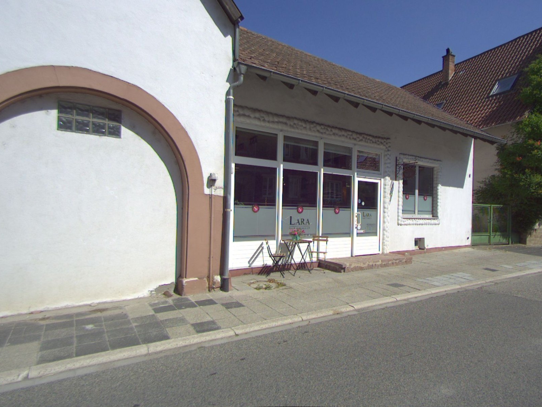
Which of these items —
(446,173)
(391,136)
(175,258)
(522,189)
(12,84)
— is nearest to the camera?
(12,84)

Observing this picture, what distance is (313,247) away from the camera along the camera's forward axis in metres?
8.37

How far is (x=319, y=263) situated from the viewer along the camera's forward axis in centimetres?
837

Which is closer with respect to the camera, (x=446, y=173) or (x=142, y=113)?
(x=142, y=113)

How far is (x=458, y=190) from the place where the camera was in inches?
480

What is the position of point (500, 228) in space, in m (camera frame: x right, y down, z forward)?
(10.04, 1.05, 13.98)

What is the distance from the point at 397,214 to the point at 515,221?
780 centimetres

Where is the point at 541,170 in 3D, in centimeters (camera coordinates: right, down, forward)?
(1148, -137, 1343)

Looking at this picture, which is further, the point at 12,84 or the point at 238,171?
the point at 238,171

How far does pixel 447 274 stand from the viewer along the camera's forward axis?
24.0 feet

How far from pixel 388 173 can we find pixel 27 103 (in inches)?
336

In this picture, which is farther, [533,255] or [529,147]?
[529,147]

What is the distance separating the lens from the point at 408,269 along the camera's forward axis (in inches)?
308

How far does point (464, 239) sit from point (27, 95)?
44.4ft

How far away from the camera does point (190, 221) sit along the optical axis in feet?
18.5

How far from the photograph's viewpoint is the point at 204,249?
5.77m

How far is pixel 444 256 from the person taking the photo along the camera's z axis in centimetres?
982

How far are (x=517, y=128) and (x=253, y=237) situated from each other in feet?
45.1

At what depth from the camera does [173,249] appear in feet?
18.9

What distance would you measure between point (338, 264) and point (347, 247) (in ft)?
4.41

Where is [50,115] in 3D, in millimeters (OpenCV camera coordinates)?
(-3035, -1164, 4842)

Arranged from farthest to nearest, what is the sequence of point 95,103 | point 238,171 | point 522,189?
point 238,171
point 522,189
point 95,103

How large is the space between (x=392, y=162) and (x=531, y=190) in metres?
7.52
